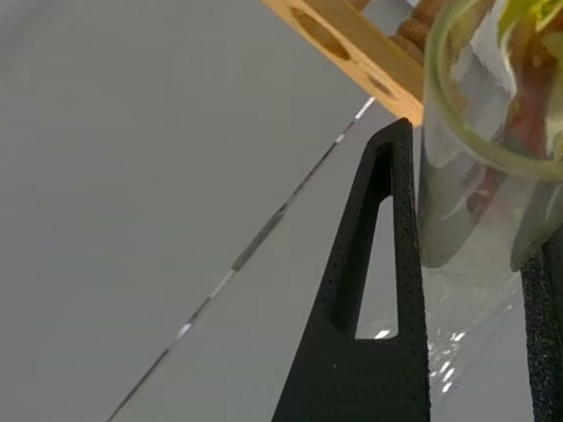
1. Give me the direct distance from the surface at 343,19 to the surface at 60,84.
262 millimetres
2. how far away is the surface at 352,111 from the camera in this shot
397 millimetres
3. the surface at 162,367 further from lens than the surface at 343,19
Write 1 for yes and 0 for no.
1
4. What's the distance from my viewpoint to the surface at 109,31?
387 millimetres
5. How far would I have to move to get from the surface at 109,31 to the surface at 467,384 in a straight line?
316 millimetres
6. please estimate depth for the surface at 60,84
390 millimetres
